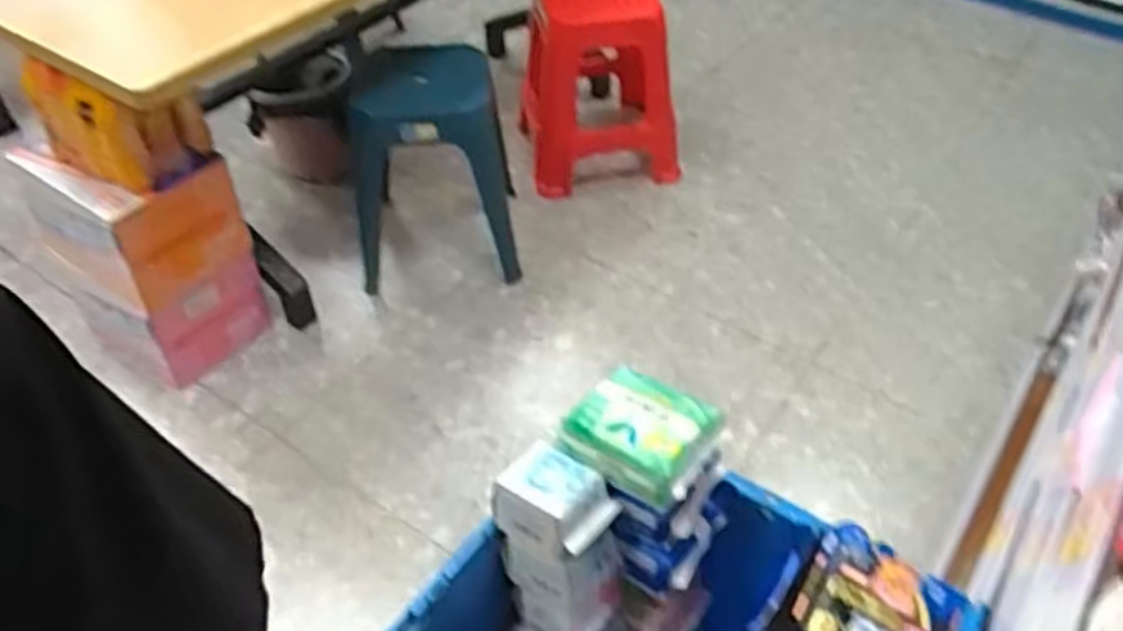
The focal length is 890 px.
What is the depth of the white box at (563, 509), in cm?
78.4
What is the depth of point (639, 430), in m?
0.774
